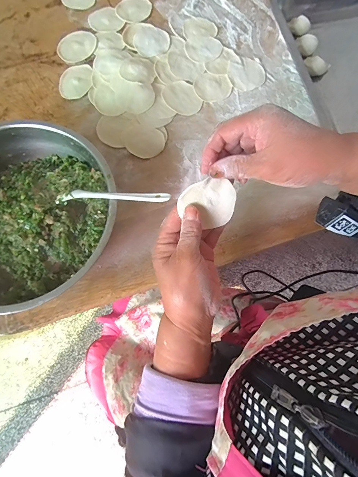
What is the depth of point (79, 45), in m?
0.47
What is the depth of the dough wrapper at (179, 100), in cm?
43.6
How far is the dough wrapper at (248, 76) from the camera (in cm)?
45.4
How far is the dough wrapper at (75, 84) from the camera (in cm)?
44.9
